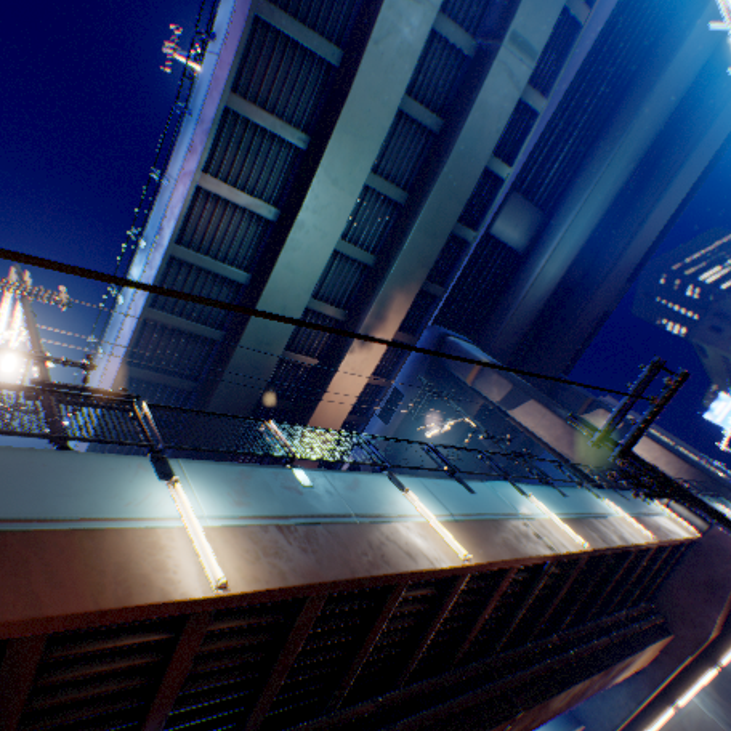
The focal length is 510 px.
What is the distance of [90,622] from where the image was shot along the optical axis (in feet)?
15.4

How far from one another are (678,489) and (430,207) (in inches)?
663

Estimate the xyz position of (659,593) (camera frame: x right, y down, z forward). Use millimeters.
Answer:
(11205, 8793, 19525)

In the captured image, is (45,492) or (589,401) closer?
(45,492)

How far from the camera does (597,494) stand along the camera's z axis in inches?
685

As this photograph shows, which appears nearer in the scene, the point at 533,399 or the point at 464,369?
the point at 533,399

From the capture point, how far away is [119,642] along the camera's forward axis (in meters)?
5.41

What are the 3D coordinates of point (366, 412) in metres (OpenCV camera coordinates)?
(-0.02, 2.84, 29.70)

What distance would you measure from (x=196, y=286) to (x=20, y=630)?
55.9 feet

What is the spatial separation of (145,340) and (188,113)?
851 cm

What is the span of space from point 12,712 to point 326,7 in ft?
67.0

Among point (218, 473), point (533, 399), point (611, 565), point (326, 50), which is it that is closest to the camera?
point (218, 473)

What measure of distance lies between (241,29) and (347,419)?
1795 cm

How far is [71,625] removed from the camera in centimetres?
457

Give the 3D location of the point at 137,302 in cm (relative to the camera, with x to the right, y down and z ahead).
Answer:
(-885, -238, 1963)

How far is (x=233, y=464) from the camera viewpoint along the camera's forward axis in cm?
810

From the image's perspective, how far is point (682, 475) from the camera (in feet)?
107

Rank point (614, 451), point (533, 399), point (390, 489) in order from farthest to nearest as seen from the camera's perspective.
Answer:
point (533, 399) > point (390, 489) > point (614, 451)

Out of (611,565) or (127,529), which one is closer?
(127,529)

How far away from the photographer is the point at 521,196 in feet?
95.5

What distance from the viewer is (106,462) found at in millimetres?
6606

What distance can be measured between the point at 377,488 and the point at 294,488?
6.90 feet

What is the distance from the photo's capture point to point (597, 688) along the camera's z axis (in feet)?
54.0
